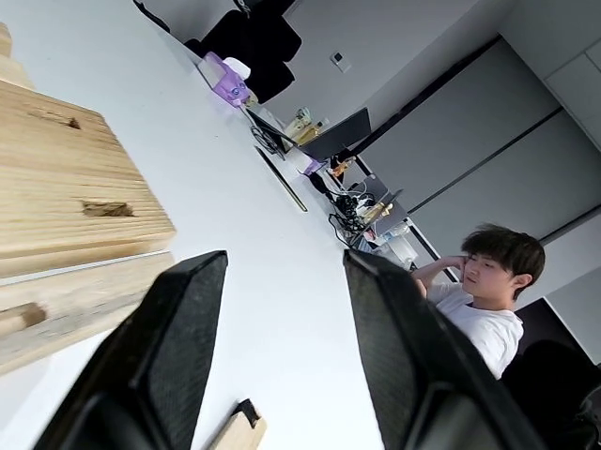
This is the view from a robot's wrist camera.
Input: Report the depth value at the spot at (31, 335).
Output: 11.8 centimeters
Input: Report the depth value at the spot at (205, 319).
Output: 8.1 centimeters
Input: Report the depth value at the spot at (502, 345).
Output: 76.1 centimeters
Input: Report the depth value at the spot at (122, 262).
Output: 16.6 centimeters
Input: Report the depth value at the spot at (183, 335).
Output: 6.5 centimeters
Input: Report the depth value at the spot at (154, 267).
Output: 18.2 centimeters
